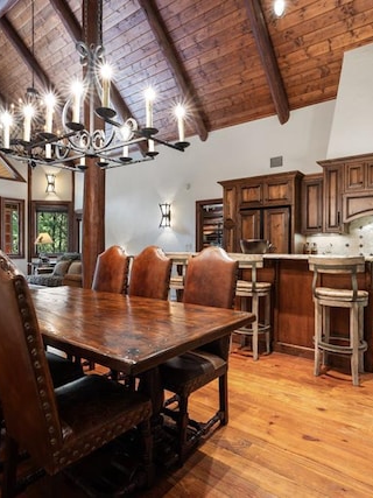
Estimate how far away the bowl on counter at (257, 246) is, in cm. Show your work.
Opposite edges: (240, 246), (271, 246)
Actual span ≈ 32.3 cm
Span in the image = 271 - 240 = 31 px
Focal length ≈ 330 px
Depth = focal length × actual span / span in the image = 330 × 32.3 / 31 = 343.8 cm
